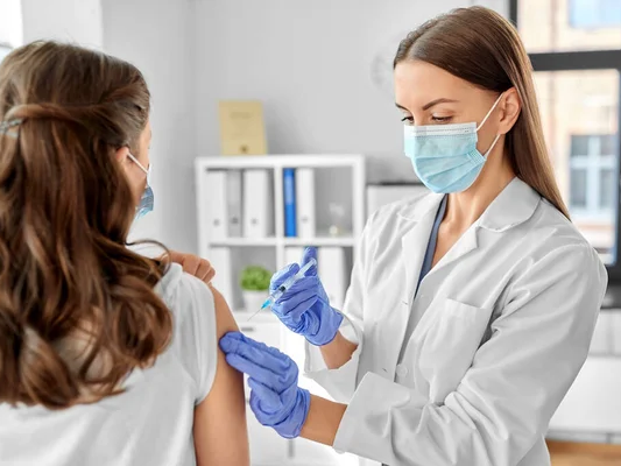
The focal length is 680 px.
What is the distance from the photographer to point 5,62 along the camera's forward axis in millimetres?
821

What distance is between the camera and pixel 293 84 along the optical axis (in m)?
3.31

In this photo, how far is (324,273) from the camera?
3.05 m

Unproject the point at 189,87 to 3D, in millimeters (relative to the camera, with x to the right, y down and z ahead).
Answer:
(-593, -710, 3342)

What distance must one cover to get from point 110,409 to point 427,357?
61 centimetres

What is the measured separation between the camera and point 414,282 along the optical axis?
135cm

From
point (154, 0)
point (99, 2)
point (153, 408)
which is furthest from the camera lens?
point (154, 0)

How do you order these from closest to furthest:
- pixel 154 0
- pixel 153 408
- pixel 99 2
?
1. pixel 153 408
2. pixel 99 2
3. pixel 154 0

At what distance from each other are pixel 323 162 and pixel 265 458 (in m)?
1.31

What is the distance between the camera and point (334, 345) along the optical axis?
1.42m

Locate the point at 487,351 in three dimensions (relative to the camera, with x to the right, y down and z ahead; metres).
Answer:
(0.30, 0.20, 1.16)

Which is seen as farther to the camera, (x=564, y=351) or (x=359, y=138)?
(x=359, y=138)

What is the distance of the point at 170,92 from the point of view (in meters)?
3.12

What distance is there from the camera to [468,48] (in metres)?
1.22

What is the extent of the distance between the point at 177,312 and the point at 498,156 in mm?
762

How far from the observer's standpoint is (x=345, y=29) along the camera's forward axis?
127 inches

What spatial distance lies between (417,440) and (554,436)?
7.74ft

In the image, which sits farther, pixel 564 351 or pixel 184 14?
pixel 184 14

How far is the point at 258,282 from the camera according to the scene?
3.14 meters

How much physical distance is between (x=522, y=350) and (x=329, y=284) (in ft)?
6.38

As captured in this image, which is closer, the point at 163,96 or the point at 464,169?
the point at 464,169

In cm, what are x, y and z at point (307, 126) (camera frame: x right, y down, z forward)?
(-2, -52, 332)

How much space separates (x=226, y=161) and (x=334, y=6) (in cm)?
91
